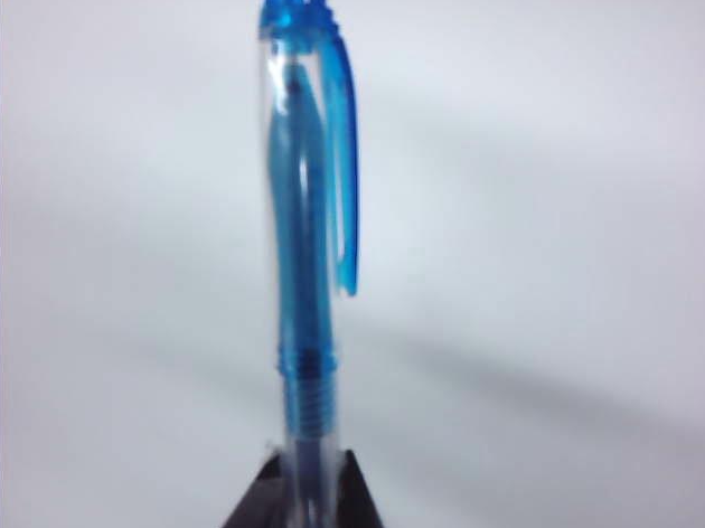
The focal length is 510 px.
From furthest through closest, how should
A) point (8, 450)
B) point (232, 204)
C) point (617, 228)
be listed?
point (8, 450) > point (232, 204) > point (617, 228)

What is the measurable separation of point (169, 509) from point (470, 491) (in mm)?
140

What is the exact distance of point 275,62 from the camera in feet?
0.67

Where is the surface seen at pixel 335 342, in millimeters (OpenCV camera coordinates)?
(-7, 34, 216)

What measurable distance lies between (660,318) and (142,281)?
0.705 feet

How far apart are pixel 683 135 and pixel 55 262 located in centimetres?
26.7

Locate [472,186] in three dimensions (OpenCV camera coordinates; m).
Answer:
(0.047, -0.030, 0.196)

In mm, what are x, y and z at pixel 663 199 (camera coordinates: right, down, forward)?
(112, -23, 183)

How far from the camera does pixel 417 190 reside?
20.1 cm

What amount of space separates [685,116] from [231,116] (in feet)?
0.56

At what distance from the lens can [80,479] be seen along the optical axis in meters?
0.25

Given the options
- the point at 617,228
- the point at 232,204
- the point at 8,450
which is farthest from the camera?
the point at 8,450

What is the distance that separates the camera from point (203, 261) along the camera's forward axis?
0.739ft

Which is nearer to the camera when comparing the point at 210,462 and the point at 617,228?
the point at 617,228

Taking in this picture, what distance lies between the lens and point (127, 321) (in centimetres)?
23.7

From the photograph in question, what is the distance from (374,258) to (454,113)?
6.5 cm

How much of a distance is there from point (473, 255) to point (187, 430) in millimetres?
152

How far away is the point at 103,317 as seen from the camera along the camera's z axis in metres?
0.24

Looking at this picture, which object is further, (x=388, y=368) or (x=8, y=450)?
(x=8, y=450)

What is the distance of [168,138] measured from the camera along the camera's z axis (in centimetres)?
22.0

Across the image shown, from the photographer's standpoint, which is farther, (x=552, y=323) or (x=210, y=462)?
(x=210, y=462)

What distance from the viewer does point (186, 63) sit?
21.2 centimetres

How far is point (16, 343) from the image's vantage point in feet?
0.83
